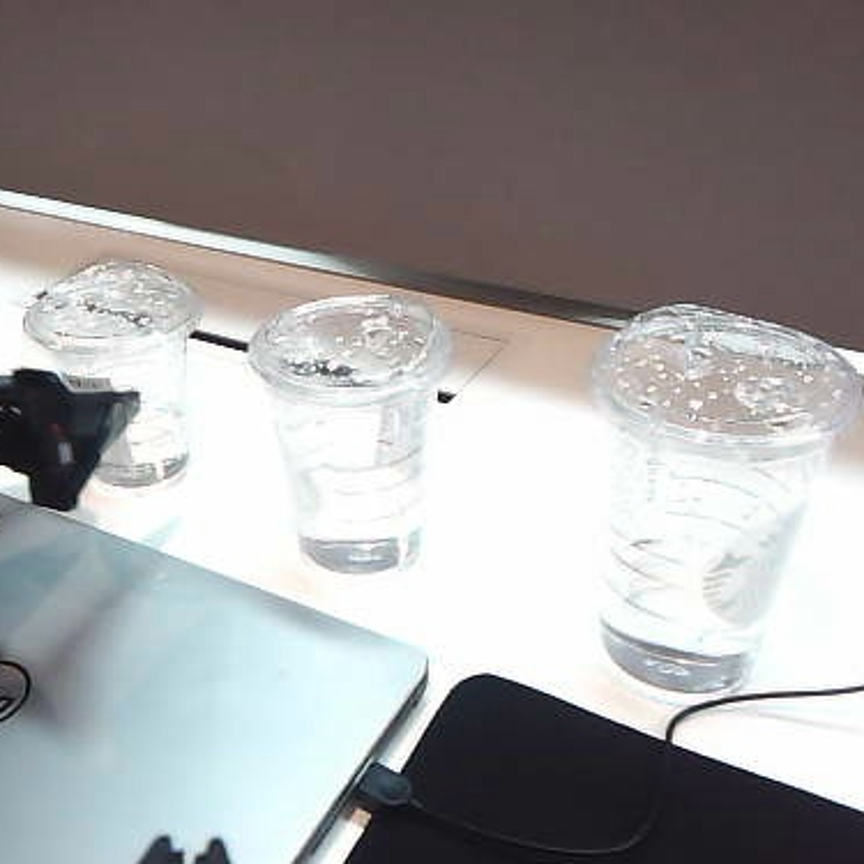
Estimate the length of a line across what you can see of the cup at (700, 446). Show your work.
Real size ≈ 15.6 cm
Edge pixels: (611, 657), (754, 320)
Size in pixels = sqrt((754 - 611)^2 + (657 - 320)^2) = 366 px
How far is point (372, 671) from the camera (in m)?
0.459
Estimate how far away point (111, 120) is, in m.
0.883
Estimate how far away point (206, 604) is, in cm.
50.0
